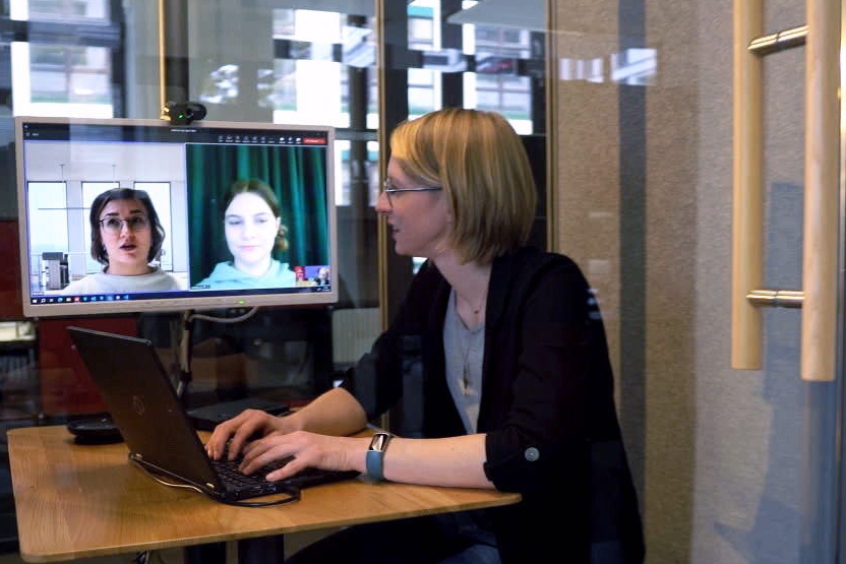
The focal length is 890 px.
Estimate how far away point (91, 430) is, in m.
1.514
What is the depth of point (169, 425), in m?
1.187
